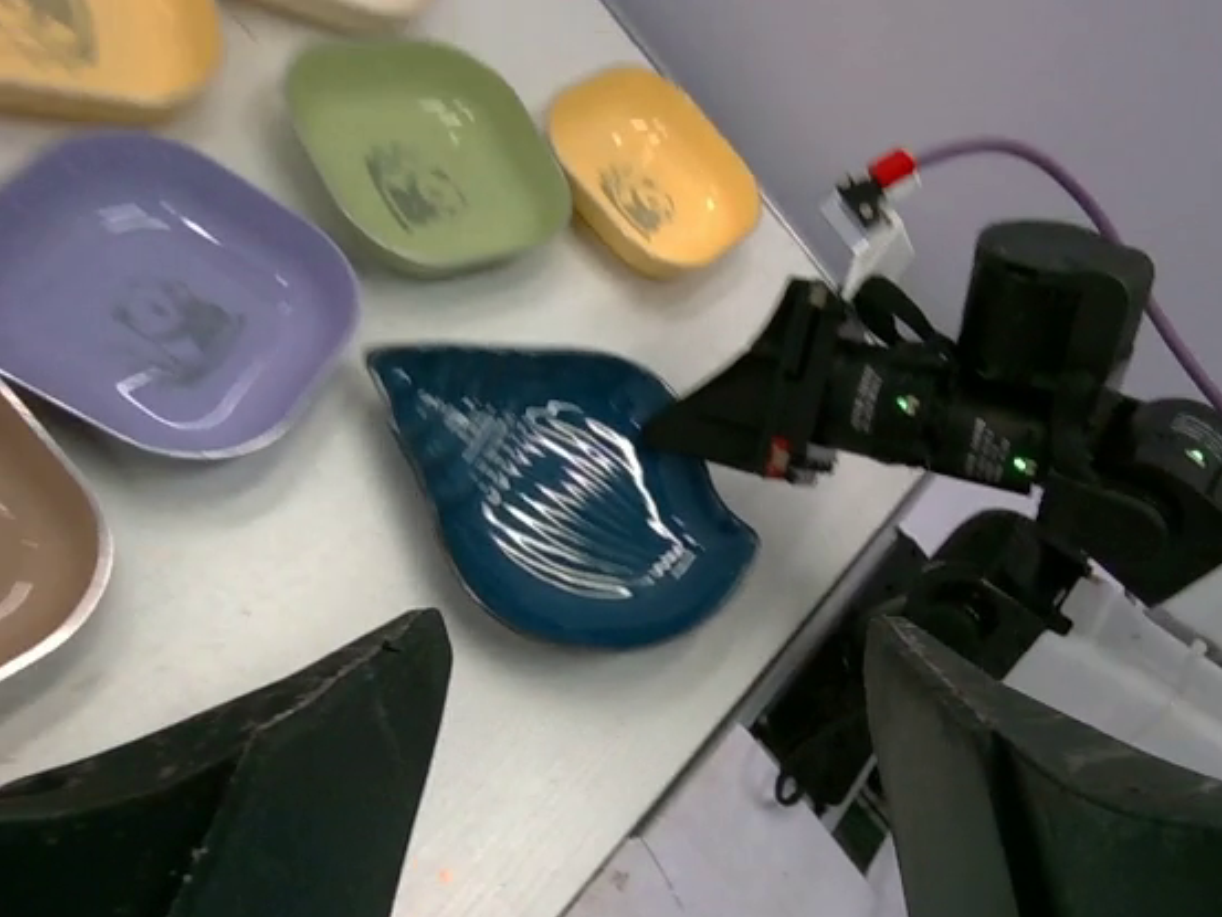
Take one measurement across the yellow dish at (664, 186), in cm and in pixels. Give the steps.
Real size ~ 14.6 cm
Edges: (574, 84), (719, 257)
Size in the image = sqrt((719 - 574)**2 + (257 - 84)**2) = 226 px
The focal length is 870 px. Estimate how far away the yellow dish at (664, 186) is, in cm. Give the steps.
Distance = focal length * real size / size in the image = 870 * 14.6 / 226 = 56.2 cm
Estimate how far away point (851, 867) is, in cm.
49.8
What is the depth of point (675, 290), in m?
0.584
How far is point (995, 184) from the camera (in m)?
0.620
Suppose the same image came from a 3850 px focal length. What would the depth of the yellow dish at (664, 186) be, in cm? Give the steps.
Distance = focal length * real size / size in the image = 3850 * 14.6 / 226 = 248.7 cm
